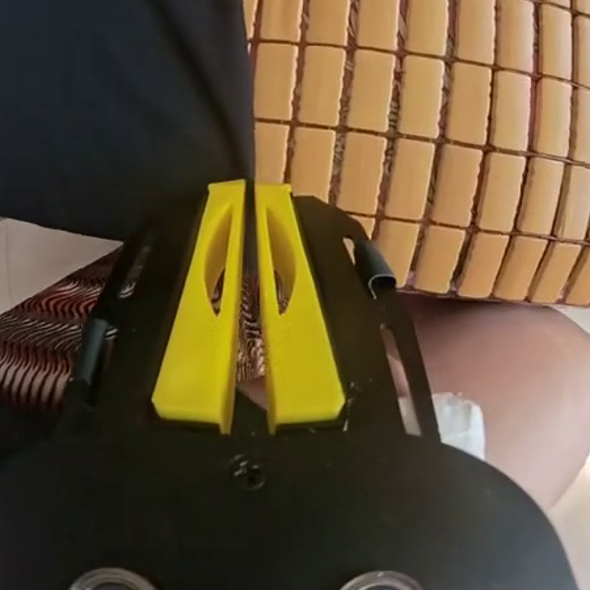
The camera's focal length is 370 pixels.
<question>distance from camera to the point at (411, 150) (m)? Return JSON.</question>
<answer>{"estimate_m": 0.160}</answer>
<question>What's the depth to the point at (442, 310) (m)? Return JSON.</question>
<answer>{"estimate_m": 0.218}</answer>
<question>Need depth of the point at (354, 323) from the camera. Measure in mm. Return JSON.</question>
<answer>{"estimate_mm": 79}</answer>
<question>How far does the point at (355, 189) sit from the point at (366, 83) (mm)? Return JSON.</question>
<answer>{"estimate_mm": 51}</answer>
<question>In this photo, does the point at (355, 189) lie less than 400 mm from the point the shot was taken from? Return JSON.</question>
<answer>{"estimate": true}</answer>
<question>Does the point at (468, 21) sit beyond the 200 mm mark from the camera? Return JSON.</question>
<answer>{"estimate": false}</answer>
